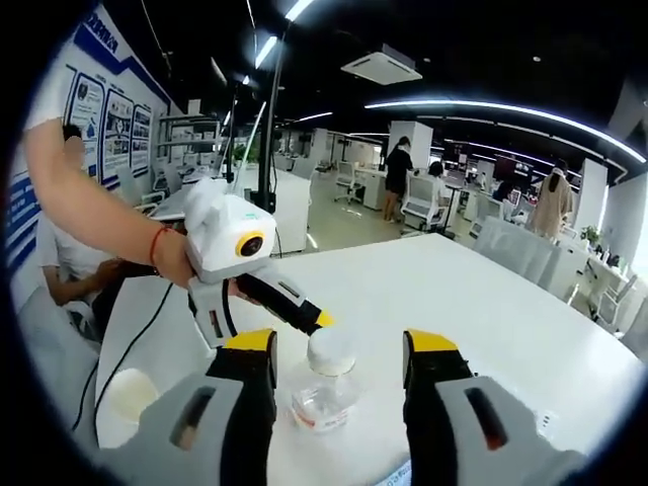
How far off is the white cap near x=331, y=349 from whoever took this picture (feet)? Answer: The depth is 0.4 feet.
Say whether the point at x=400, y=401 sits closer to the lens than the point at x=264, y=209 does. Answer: yes
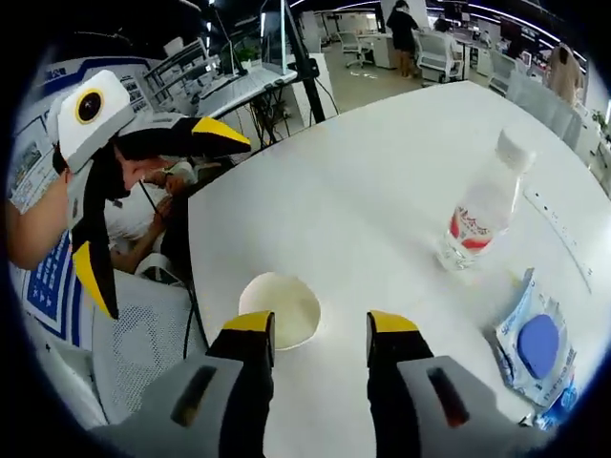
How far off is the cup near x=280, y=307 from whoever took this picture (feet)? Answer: The depth is 0.5 feet.
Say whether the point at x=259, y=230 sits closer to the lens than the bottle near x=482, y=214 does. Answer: no
